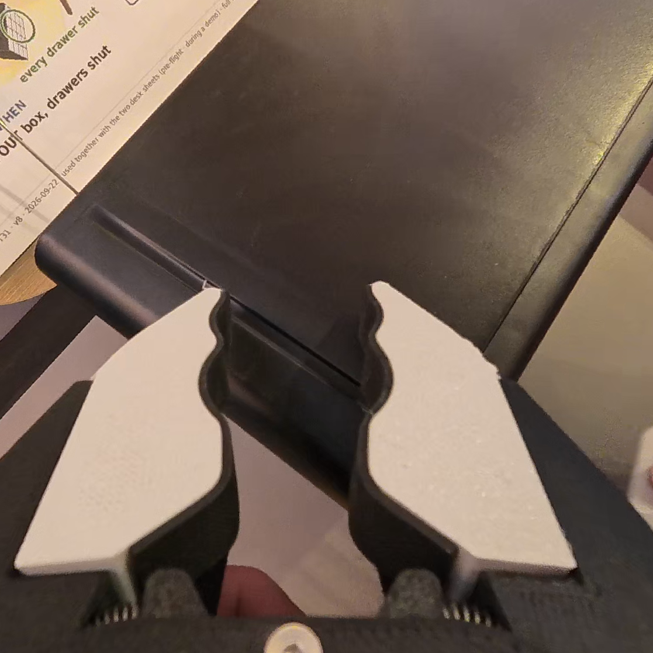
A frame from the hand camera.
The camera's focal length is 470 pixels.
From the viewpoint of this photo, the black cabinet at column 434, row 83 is 0.179 m away.
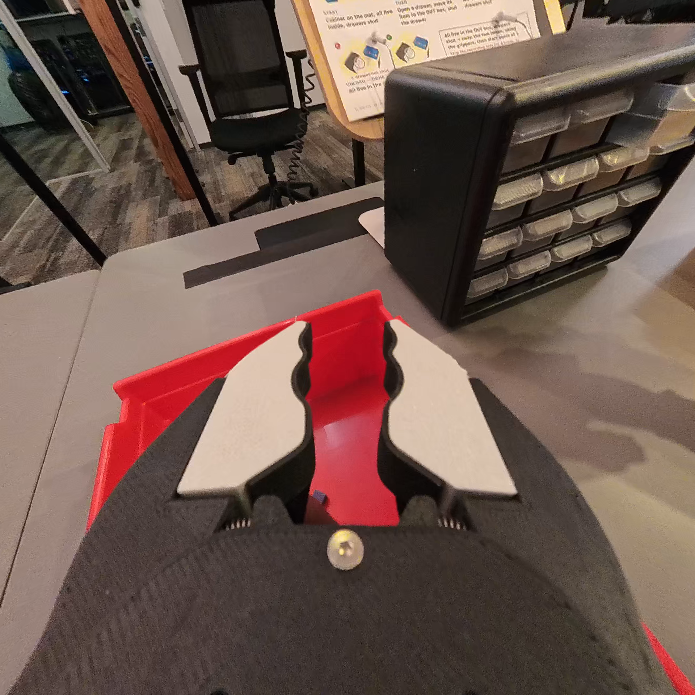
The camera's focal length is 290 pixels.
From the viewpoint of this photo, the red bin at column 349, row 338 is 0.263 m away.
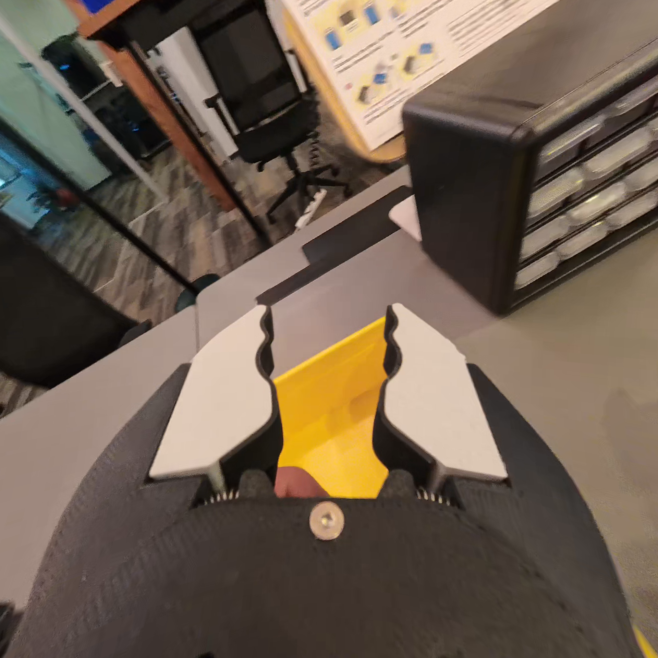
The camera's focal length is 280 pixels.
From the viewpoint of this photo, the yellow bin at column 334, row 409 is 0.356 m away.
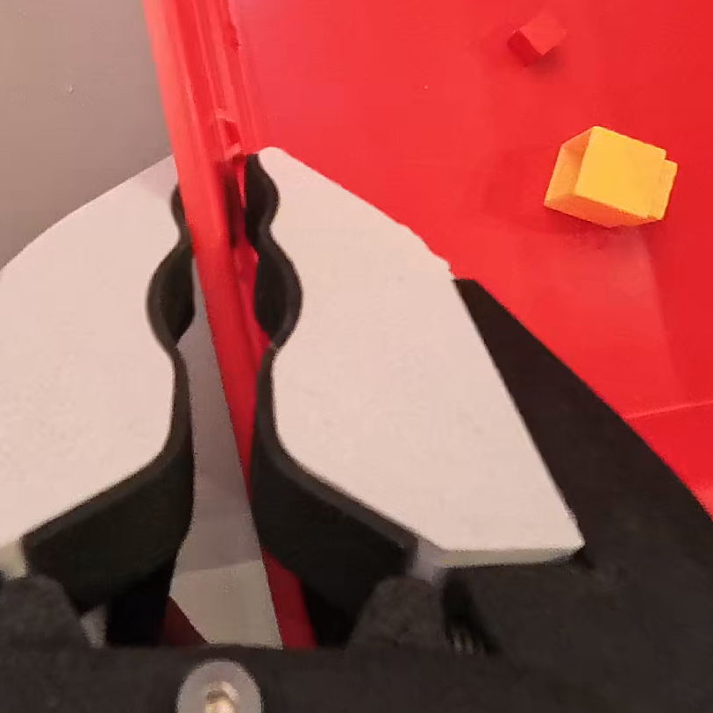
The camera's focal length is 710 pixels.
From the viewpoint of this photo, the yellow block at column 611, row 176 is 0.198 m away.
